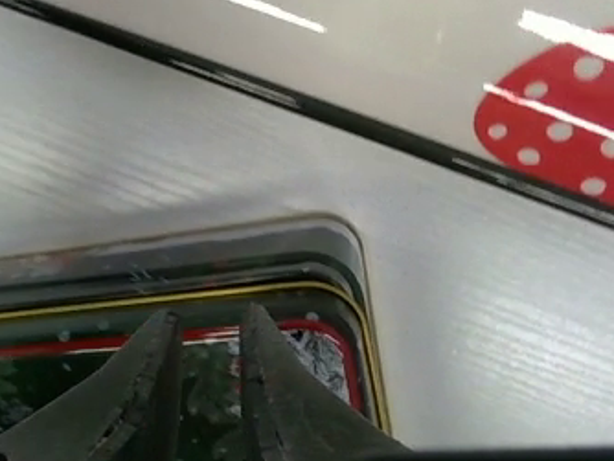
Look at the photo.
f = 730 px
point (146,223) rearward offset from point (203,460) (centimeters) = 5.5
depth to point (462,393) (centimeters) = 26.0
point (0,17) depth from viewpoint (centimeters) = 23.9
